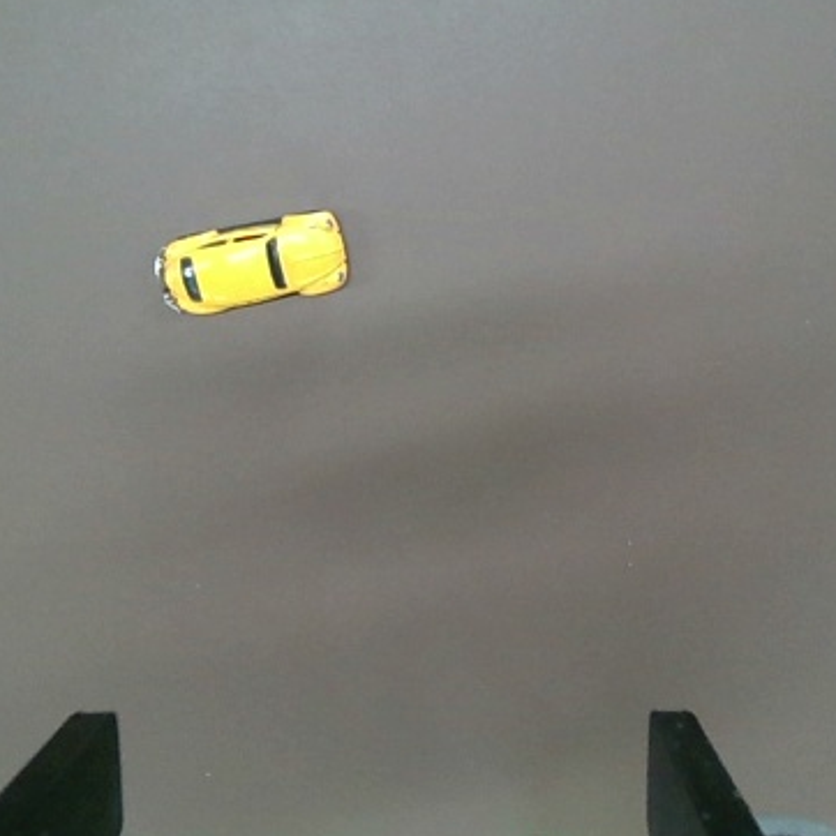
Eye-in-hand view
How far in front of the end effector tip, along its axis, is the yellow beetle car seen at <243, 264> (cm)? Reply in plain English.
The fingertips would draw even with the yellow beetle car seen at <243, 264> after a forward move of 35.2 cm.
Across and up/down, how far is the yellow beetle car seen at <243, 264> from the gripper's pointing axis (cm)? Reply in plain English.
The alignment correction needed for the yellow beetle car seen at <243, 264> in gripper coordinates is 10.3 cm left and 10.2 cm up.
